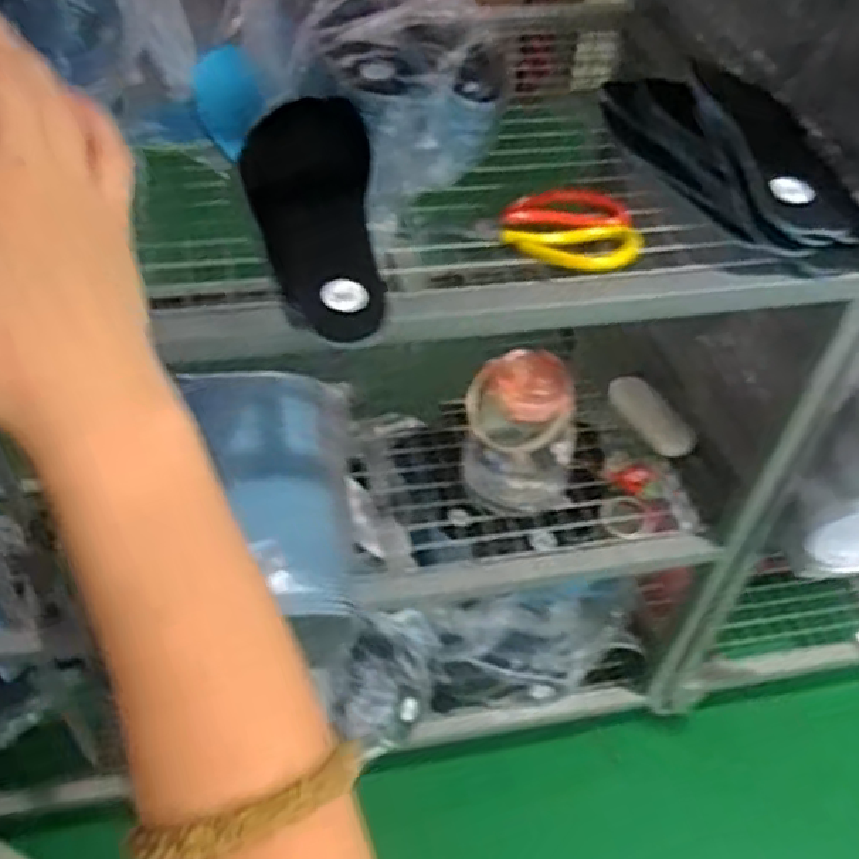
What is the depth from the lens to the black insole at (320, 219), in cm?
63.7
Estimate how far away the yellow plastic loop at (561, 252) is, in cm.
65.9
